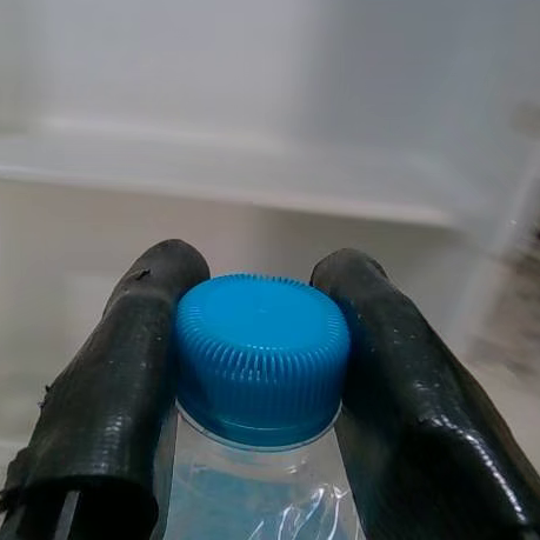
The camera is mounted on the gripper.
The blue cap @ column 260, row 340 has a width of 25 mm.
